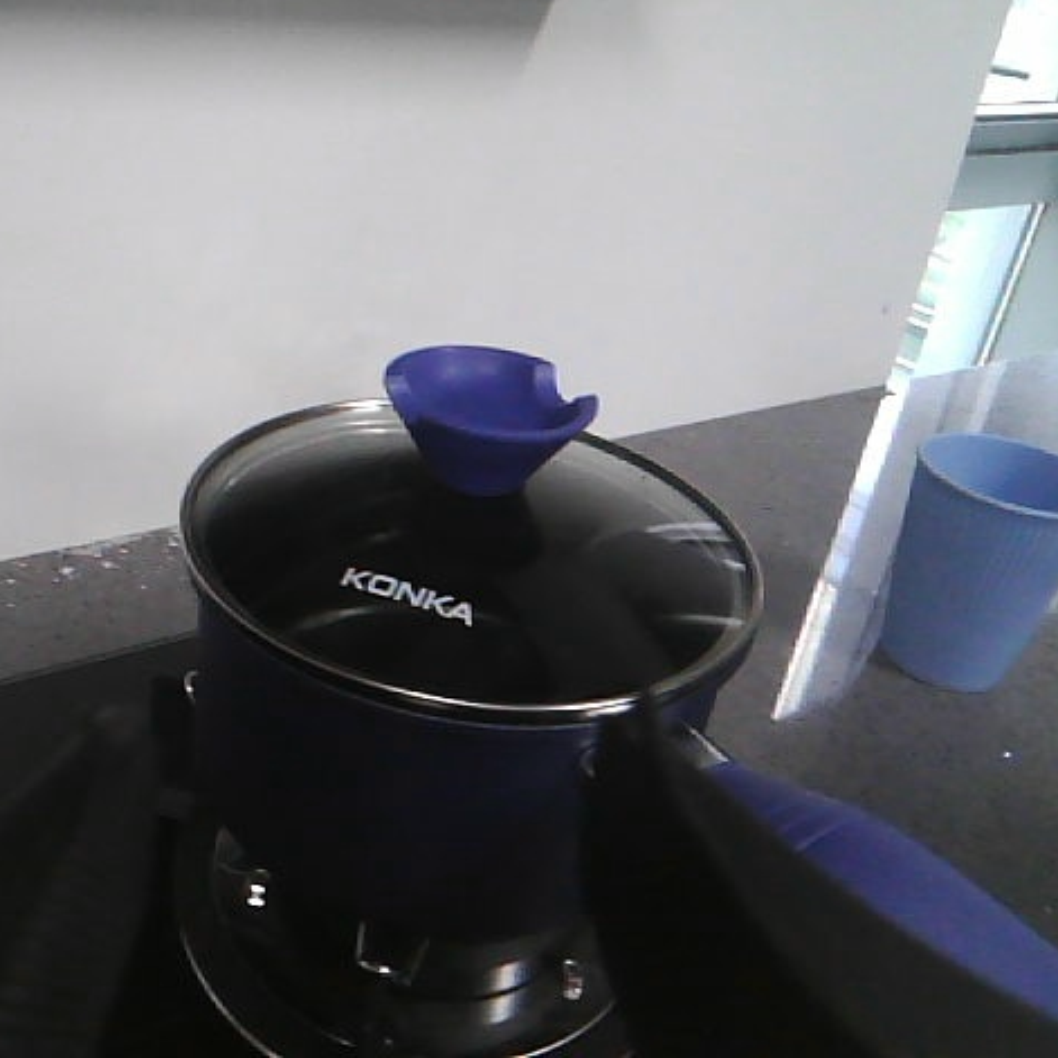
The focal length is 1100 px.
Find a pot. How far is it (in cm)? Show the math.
Position in the image: (448, 580)
Edge pixels: (274, 871), (572, 403)
Size in pixels = √((572 − 274)² + (871 − 403)²) = 555 px
Physical size ≈ 15.5 cm
Depth = focal length × physical size / size in pixels = 1100 × 15.5 / 555 = 30.7 cm
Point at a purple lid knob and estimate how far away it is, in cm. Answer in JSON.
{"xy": [506, 394], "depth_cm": 32.0}
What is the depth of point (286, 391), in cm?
59.2
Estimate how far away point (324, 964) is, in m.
0.347
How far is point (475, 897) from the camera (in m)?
0.293
